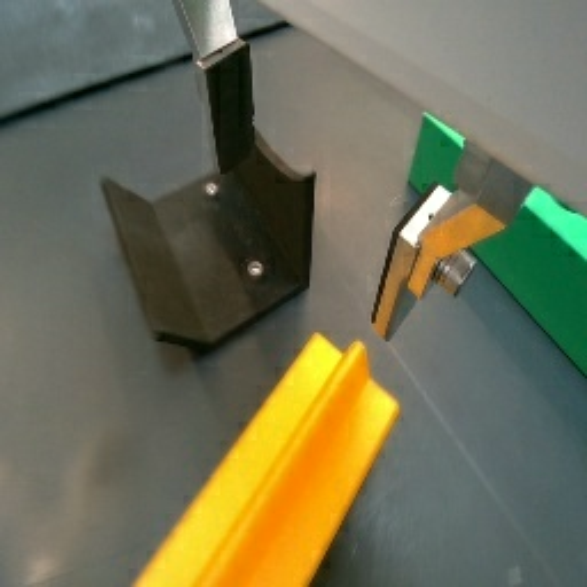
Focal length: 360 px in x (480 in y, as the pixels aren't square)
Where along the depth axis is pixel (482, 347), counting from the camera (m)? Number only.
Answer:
0.233
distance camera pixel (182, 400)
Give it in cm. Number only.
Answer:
21.7
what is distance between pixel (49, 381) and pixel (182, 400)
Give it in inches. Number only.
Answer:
3.4
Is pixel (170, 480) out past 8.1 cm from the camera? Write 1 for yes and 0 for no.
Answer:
1
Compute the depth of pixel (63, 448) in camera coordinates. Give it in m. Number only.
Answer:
0.203
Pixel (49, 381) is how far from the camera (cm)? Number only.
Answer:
22.3
